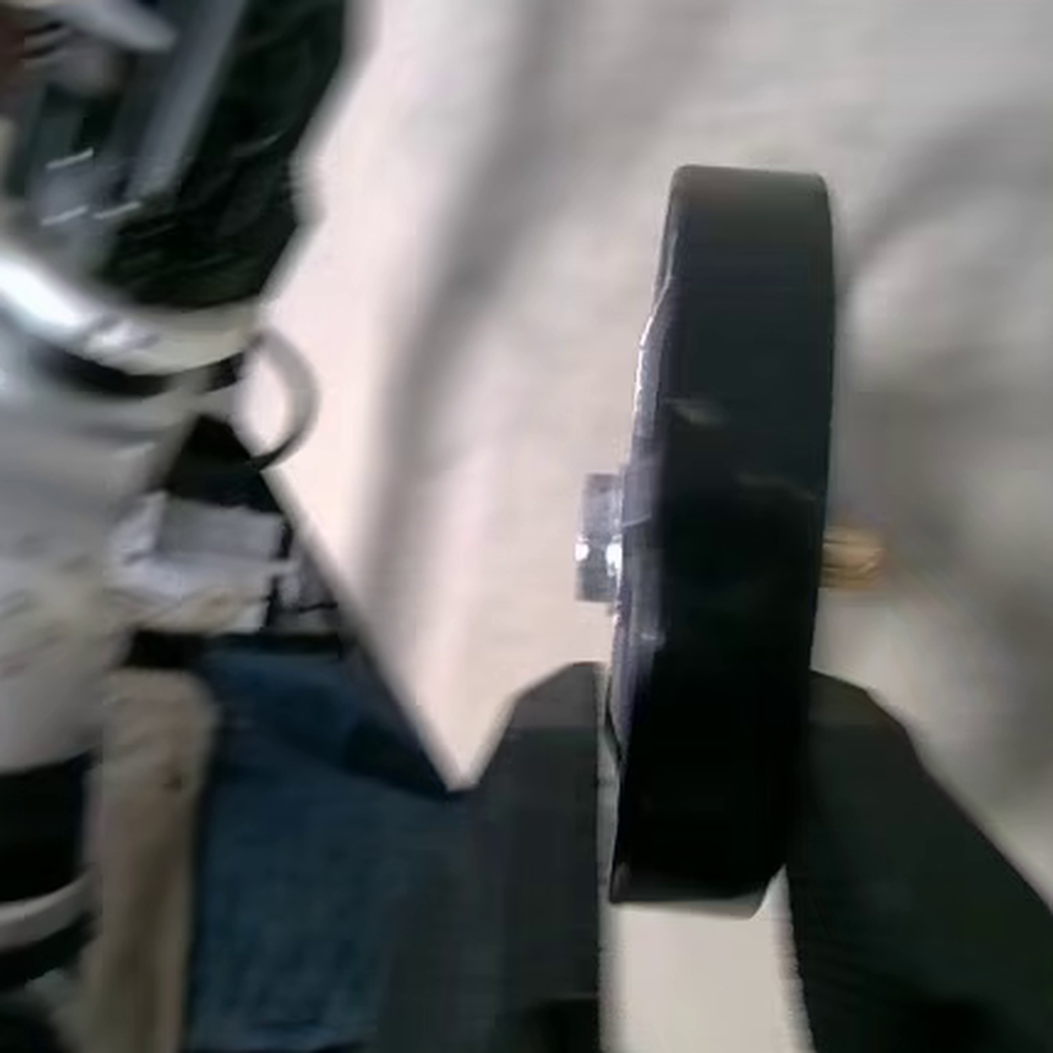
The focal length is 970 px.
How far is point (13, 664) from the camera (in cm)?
25.9
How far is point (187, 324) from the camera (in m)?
0.226
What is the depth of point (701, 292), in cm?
8.1
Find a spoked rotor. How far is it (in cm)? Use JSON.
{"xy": [733, 488], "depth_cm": 7.2}
